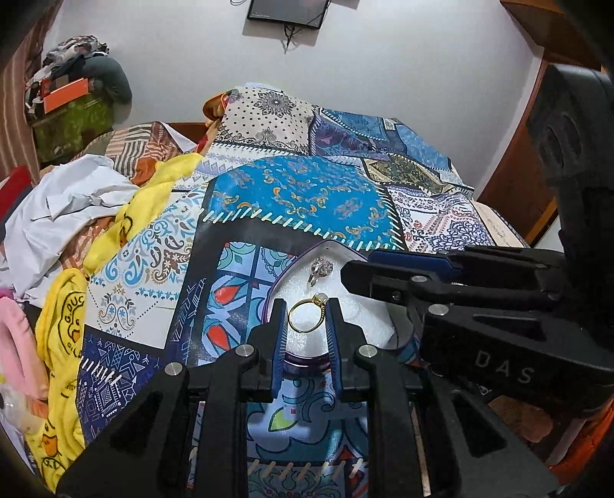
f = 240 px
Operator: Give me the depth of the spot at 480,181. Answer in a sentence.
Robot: The spot at 480,181 appears at a camera distance of 72.1 in.
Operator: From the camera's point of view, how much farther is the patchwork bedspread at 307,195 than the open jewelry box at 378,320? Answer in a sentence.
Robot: Along the optical axis, the patchwork bedspread at 307,195 is offset behind the open jewelry box at 378,320 by 4.8 in.
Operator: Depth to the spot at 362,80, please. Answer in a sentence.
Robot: The spot at 362,80 lies at roughly 45.8 in from the camera.
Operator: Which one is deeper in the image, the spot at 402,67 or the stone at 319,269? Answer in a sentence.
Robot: Of the pair the stone at 319,269 and the spot at 402,67, the one farther out is the spot at 402,67.
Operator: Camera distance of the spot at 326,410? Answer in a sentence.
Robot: The distance between the camera and the spot at 326,410 comes out to 4.8 in.
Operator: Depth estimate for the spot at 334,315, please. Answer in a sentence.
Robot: The distance between the lens and the spot at 334,315 is 4.1 in.
